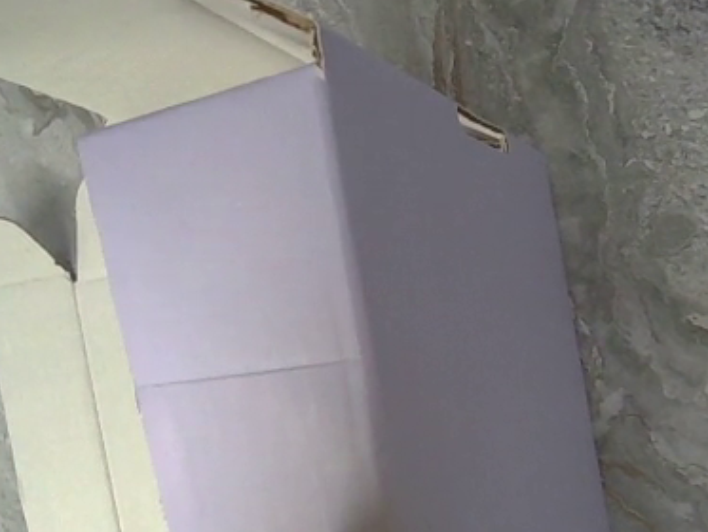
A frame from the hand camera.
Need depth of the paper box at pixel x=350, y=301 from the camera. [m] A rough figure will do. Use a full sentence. The camera sees the paper box at pixel x=350, y=301 at a depth of 0.09 m.
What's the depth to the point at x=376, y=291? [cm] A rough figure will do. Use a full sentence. Along the camera's viewing axis, the point at x=376, y=291 is 9 cm out.
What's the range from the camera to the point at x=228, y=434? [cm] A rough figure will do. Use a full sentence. The point at x=228, y=434 appears at a camera distance of 10 cm.
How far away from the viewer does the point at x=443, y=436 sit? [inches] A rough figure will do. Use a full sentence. From where the picture was taken, the point at x=443, y=436 is about 4 in away.
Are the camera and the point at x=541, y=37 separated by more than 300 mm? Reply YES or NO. NO
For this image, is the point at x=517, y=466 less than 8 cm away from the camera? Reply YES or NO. NO
